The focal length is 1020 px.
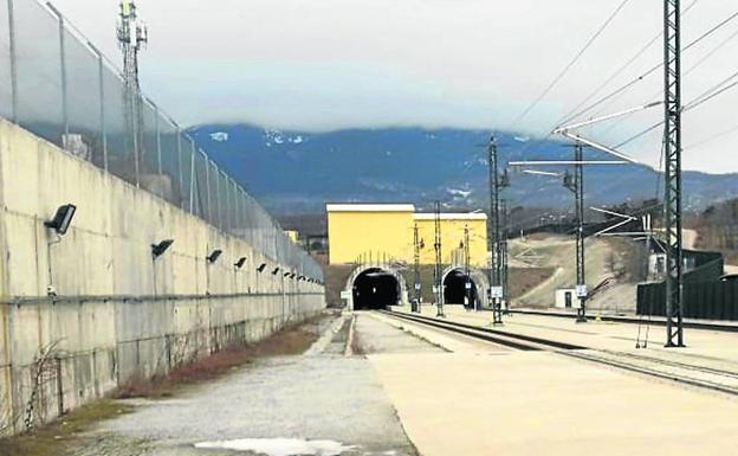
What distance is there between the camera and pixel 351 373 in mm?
25453

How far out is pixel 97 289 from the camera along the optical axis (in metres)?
18.0

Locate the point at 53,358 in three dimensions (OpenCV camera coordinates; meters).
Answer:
(-4.66, 1.92, 15.03)

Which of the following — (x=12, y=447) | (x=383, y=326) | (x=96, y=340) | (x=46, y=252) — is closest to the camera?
(x=12, y=447)

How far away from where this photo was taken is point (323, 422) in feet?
49.3

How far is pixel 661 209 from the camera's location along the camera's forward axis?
3130 inches

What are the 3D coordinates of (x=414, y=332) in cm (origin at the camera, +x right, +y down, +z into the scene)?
(258, 589, 5753)

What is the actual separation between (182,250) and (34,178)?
13.7 metres

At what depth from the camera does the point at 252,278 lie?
4634 cm

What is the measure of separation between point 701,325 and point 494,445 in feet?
143

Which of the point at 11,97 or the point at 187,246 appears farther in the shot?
the point at 187,246

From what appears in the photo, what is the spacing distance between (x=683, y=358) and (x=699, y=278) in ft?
176

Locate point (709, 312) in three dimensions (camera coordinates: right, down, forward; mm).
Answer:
(21136, 5220, 63188)

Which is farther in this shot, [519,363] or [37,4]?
[519,363]

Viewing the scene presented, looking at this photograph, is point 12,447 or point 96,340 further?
point 96,340

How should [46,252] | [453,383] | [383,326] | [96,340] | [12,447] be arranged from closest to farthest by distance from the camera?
[12,447] < [46,252] < [96,340] < [453,383] < [383,326]

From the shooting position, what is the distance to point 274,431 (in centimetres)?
1393

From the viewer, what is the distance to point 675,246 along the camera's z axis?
114ft

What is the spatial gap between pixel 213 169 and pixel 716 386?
2303cm

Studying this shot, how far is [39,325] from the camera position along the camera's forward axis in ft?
47.1

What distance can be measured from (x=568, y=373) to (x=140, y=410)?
1082 cm

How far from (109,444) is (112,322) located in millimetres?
6606

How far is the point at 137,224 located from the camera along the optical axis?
21.9m
